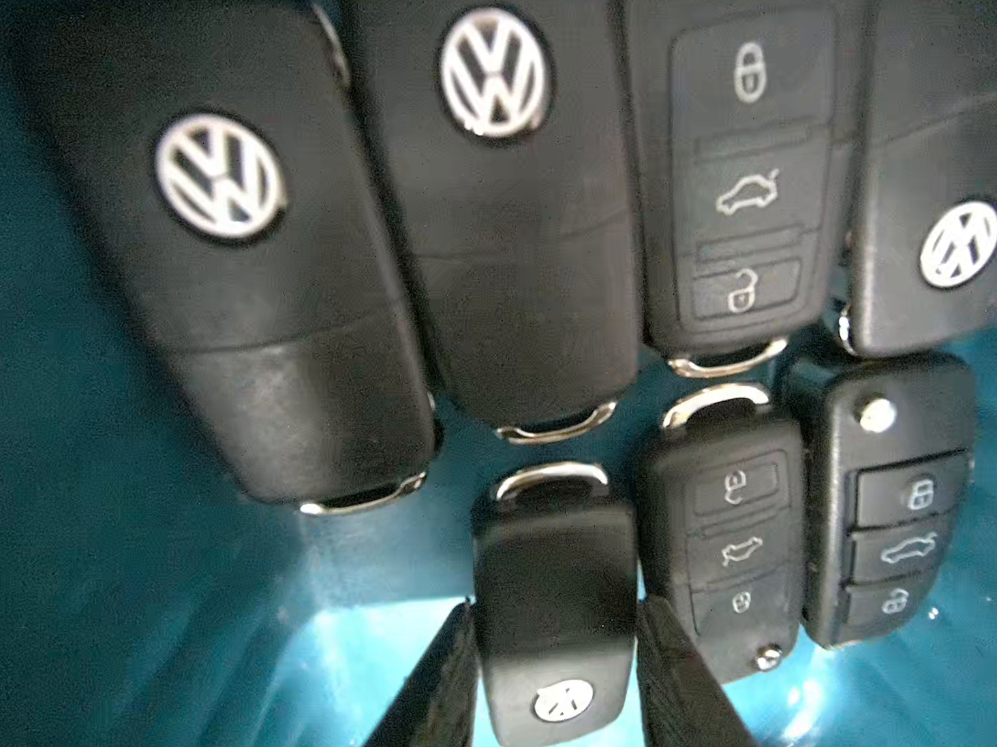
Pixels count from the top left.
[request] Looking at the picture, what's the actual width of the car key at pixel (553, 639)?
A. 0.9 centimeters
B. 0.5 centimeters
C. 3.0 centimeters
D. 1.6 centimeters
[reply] C
